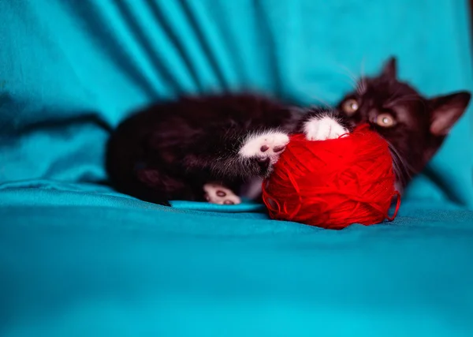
The distance from the camera to the red ball of yarn is 38 cm.
Depth comparison of the spot at pixel (230, 28) and the spot at pixel (51, 85): the farther is the spot at pixel (230, 28).
From the viewpoint of this photo, the spot at pixel (1, 30) is 42 cm away.
Relative to the camera, the spot at pixel (162, 84) sits at a depth of 54 cm.
Taking depth into account, the red ball of yarn at (333, 181) and the spot at pixel (162, 84) are 22 cm apart.
